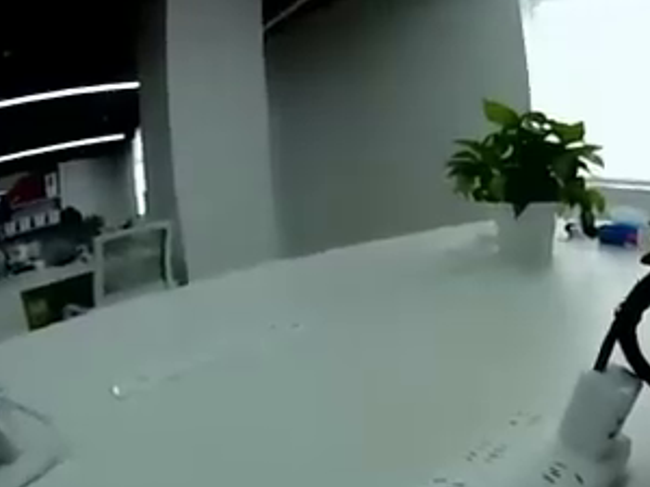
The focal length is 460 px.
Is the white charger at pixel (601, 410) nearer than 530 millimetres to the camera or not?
Yes
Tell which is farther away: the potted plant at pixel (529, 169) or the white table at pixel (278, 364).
The potted plant
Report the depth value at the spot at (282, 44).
374.3 centimetres
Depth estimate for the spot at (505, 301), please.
63.0 centimetres
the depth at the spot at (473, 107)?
255.0 centimetres
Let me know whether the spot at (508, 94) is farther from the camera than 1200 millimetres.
Yes
